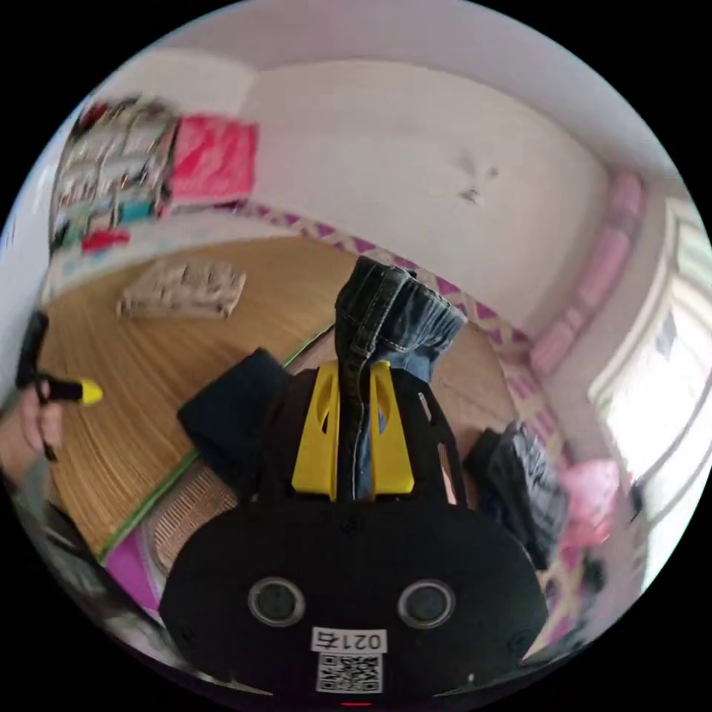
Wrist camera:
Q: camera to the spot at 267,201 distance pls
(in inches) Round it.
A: 62
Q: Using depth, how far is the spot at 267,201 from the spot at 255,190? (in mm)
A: 200
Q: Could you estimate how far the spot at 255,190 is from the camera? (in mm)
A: 1526
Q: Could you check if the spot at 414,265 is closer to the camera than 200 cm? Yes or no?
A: yes
